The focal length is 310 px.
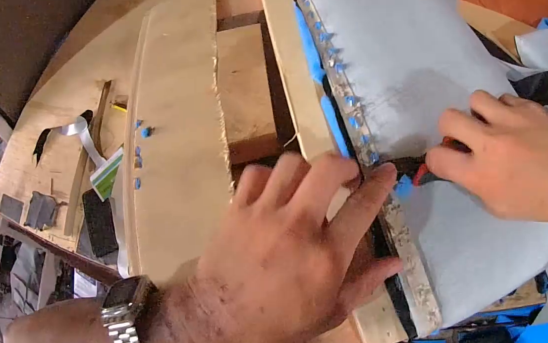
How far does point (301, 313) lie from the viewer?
134 mm

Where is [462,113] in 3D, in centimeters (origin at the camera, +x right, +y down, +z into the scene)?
(12.0, -3.7, 16.5)

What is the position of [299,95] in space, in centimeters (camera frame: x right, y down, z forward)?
(2.0, -6.3, 25.0)

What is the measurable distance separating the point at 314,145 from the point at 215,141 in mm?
77

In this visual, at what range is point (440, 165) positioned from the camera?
6.56 inches

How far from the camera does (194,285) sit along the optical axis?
0.148m

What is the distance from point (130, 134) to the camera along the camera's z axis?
0.251 meters

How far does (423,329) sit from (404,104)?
0.557 feet

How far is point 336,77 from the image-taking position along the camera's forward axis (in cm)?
24.6

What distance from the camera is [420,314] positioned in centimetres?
16.5

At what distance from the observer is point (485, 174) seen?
0.480ft

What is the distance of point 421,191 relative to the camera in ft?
0.624

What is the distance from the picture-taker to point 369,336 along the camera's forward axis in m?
0.170

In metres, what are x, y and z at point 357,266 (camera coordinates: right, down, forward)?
(0.046, 0.055, 0.164)

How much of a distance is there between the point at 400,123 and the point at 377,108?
22mm
